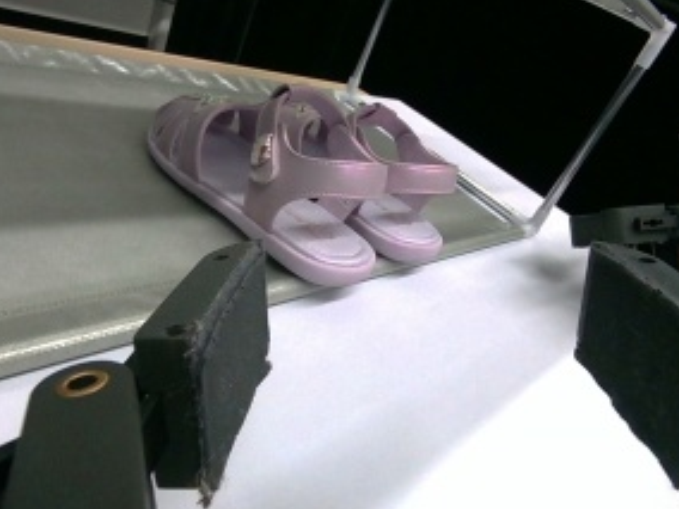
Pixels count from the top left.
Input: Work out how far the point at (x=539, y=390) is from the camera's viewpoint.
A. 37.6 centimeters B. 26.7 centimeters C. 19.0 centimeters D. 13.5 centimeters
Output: B.
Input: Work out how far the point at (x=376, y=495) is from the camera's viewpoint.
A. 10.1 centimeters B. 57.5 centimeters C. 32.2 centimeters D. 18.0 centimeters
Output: D.
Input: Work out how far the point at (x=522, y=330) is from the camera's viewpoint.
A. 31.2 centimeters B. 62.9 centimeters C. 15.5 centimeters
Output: A.
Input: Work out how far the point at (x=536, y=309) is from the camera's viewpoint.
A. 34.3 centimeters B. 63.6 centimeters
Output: A.
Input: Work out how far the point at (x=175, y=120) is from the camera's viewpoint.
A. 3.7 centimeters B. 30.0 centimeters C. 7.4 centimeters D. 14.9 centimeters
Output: B.
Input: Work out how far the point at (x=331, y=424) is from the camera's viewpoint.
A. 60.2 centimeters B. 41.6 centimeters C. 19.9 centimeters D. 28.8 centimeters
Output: C.
